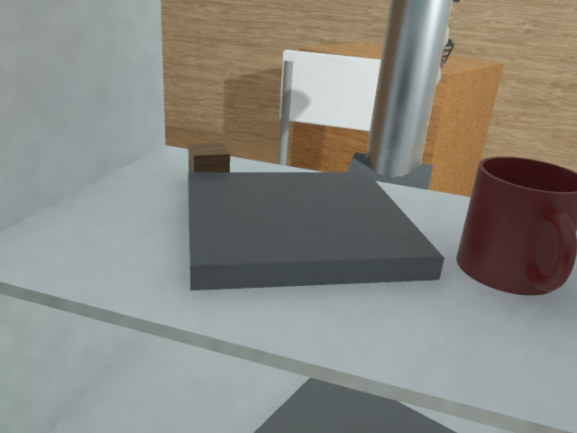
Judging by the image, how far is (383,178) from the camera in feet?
2.454

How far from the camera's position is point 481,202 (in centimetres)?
37.2

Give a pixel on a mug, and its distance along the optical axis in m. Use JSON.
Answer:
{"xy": [520, 225], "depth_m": 0.354}

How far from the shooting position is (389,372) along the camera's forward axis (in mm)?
290

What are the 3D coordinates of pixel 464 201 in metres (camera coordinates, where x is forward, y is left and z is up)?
(0.530, -0.182, 0.015)

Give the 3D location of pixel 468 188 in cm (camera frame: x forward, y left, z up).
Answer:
(240.5, -84.3, 12.9)

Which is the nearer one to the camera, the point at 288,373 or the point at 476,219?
the point at 476,219

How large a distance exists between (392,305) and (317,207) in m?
0.123

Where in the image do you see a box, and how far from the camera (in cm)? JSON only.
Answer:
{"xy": [301, 232], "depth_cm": 39.5}

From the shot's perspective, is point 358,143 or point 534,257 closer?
point 534,257

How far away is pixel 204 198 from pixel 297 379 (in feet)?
0.915

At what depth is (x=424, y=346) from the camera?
0.312m

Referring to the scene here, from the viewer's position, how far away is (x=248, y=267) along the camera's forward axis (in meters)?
0.348

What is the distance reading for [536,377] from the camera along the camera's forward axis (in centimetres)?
29.4

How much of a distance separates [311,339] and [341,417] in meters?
0.262

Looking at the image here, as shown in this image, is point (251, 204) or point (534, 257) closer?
point (534, 257)

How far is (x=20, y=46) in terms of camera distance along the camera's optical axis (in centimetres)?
38.8

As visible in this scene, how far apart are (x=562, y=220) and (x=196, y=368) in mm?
439

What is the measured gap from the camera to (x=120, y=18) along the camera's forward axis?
19.60 inches
